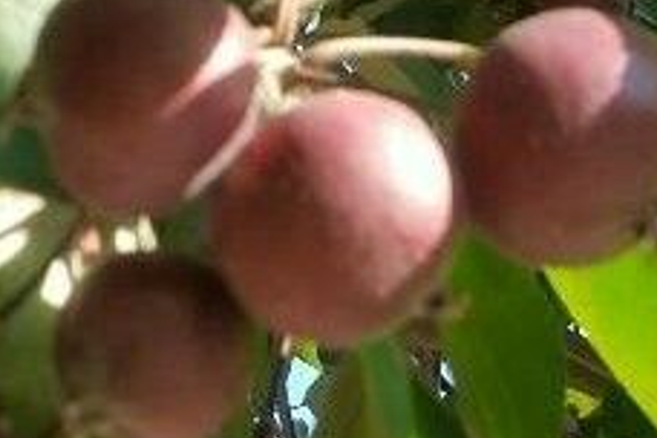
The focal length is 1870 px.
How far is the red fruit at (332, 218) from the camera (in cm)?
17.6
